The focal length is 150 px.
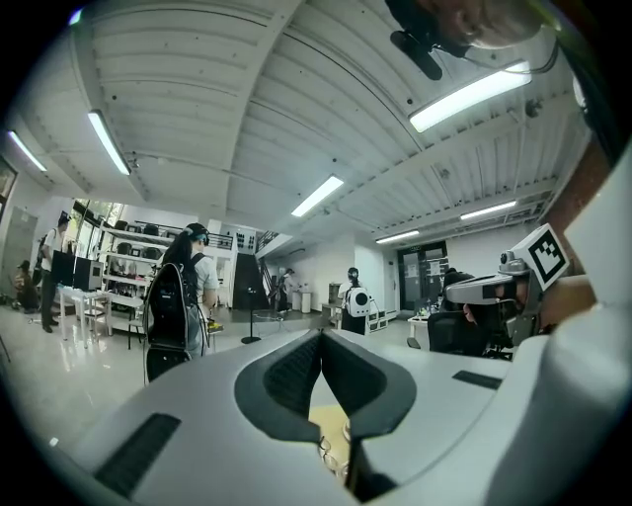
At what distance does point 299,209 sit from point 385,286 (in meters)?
3.740

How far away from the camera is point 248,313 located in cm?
391.3

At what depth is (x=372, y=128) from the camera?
4.389ft

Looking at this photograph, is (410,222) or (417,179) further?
(410,222)

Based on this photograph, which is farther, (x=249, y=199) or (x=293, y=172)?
(x=249, y=199)

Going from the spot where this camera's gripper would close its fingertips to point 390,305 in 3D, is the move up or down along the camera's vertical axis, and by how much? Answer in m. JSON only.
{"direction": "down", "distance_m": 1.649}

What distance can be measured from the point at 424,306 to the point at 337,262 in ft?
8.899

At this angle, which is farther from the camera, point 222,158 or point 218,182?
point 218,182

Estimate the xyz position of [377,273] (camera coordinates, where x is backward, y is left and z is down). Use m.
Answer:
(-4.405, -1.836, 0.567)

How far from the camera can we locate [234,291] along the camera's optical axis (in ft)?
15.008

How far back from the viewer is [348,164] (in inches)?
75.74

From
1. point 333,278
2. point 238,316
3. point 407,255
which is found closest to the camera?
point 238,316

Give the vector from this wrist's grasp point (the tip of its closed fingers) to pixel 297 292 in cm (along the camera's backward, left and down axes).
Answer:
(-518.1, 75.0, 129.6)

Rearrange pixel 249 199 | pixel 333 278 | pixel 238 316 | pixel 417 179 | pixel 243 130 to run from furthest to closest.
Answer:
1. pixel 333 278
2. pixel 238 316
3. pixel 249 199
4. pixel 417 179
5. pixel 243 130

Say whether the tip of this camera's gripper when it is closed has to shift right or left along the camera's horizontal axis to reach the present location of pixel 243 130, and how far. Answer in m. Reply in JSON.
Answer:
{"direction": "left", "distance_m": 0.893}

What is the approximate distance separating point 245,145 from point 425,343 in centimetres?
430.5

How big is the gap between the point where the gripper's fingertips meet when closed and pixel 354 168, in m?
2.368

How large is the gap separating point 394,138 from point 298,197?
1.860 m

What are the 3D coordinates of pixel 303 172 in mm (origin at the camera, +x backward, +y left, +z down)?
(-2127, 225, -1276)

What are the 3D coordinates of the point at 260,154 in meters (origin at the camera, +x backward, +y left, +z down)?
(-1.744, 0.794, -1.376)

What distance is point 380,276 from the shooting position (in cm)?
448.3

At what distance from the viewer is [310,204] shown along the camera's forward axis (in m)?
2.253

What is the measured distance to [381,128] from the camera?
1318mm

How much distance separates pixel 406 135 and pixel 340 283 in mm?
3611

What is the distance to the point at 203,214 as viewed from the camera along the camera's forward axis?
284.7 centimetres

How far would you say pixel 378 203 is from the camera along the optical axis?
2.863 m

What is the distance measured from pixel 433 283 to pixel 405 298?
1.127 metres
